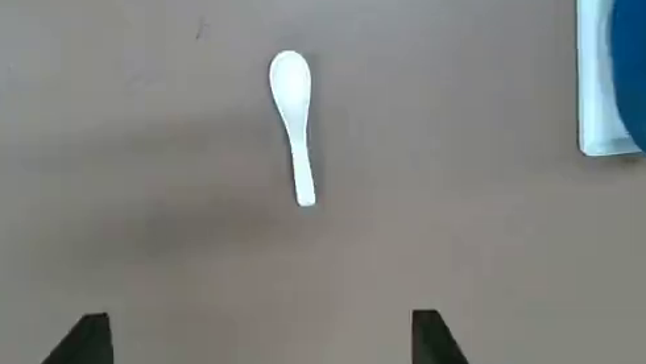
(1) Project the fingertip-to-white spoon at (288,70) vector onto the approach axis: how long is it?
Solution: Approx. 31.2 centimeters.
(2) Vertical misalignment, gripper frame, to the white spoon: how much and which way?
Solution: 7.7 centimeters up in the wrist view.
